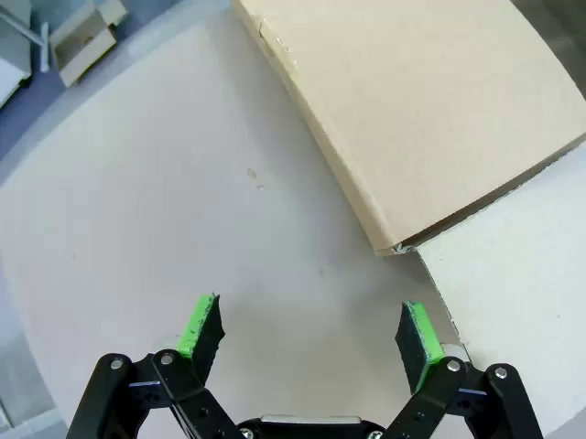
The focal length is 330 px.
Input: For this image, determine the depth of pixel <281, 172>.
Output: 251mm
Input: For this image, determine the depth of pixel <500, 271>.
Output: 218mm
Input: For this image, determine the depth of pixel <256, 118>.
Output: 259mm
